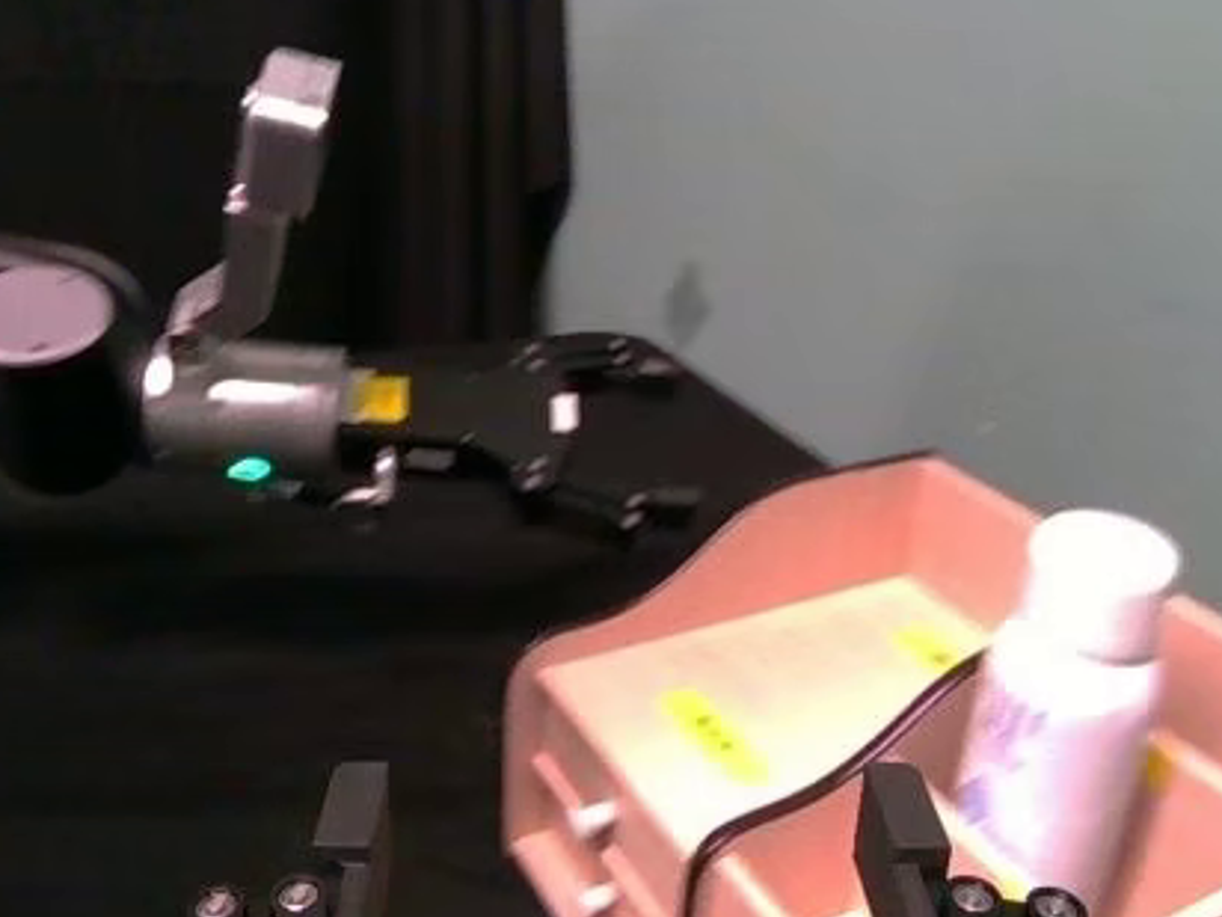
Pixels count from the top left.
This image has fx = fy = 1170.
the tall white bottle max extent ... 10 centimetres
